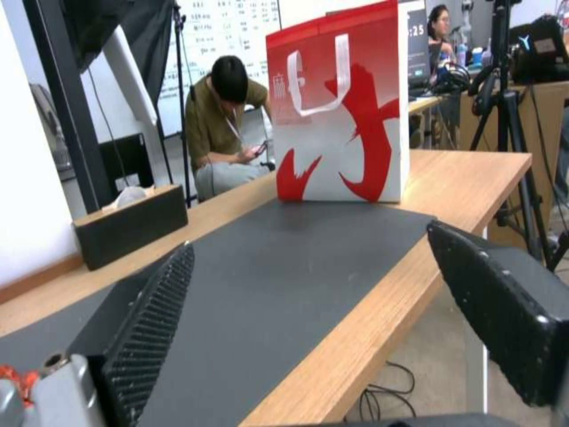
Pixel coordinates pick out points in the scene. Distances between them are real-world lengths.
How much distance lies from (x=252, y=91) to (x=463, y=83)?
1380mm

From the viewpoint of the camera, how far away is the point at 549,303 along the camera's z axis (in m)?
0.071

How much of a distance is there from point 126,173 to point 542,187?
288.1cm

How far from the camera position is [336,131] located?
59.6 cm

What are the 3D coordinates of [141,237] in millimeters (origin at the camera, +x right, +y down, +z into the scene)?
(-326, 37, 659)

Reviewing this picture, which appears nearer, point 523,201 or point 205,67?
point 523,201

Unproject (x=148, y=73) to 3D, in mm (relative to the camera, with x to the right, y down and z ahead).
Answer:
(-586, -463, 1237)

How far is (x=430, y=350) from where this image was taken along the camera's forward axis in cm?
144.0

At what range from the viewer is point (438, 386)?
127.8 centimetres

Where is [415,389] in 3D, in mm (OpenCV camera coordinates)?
(591, 584, 1286)

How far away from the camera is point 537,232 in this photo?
128.1 centimetres

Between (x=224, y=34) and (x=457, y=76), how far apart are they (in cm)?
200.7

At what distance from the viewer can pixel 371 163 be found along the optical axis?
588mm

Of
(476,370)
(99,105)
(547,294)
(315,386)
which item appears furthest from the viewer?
(99,105)

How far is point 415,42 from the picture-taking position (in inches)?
66.71

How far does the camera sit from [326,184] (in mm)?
648

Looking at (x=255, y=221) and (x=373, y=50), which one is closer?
(x=373, y=50)

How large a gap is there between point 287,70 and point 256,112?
1.755 metres

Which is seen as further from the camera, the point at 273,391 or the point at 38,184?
the point at 38,184

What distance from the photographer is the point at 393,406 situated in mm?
1244

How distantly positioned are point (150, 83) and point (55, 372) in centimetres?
137.4

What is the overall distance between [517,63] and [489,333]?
194.6 cm

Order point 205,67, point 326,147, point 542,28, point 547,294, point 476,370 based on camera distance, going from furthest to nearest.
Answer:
point 205,67 > point 542,28 > point 476,370 > point 326,147 > point 547,294
